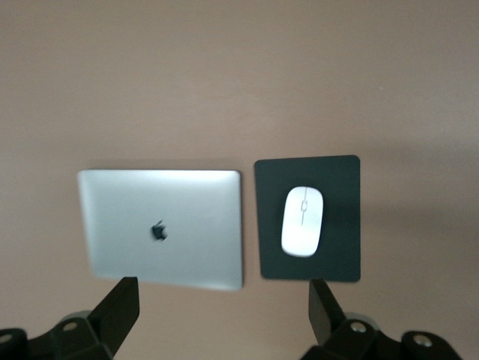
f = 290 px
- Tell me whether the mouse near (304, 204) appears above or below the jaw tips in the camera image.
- The mouse near (304, 204) appears above the jaw tips in the camera image.
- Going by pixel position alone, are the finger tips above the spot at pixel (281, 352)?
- Yes.
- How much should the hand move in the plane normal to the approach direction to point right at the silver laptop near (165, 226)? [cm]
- Go 12.5 cm left and 4.6 cm down.
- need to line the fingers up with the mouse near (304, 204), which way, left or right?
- The mouse near (304, 204)? right.
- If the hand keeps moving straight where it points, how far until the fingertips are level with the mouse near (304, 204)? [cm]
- Something like 29.1 cm.
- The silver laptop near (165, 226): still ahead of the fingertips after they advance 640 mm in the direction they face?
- No.
